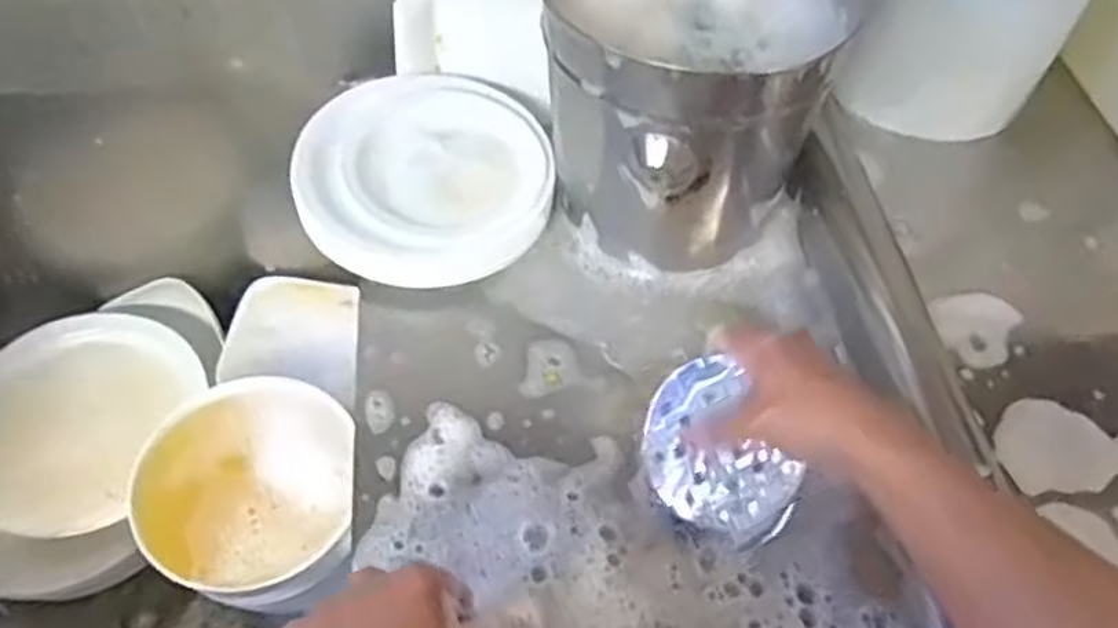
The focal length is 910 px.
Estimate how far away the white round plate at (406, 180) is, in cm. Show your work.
Endpoints: (290, 180), (555, 180)
True size ~ 19.7 cm
Apparent size = 555 - 290 = 265 px
Depth = focal length * true size / apparent size = 910 * 19.7 / 265 = 67.6 cm
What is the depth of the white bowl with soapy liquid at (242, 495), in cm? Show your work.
Endpoints: (246, 376), (246, 610)
True size ~ 19.3 cm
Apparent size = 610 - 376 = 234 px
Depth = focal length * true size / apparent size = 910 * 19.3 / 234 = 75.1 cm
